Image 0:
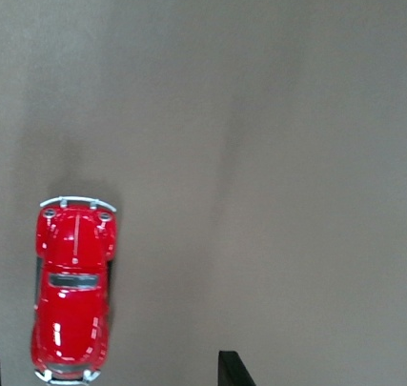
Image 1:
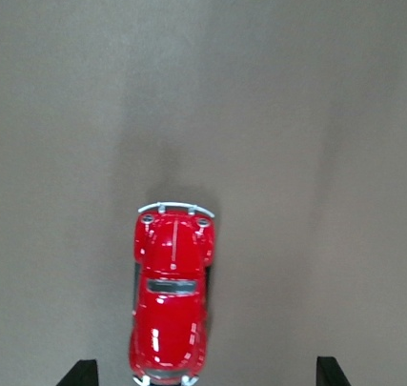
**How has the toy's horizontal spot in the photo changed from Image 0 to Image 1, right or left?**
right

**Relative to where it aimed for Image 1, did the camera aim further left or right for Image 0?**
right

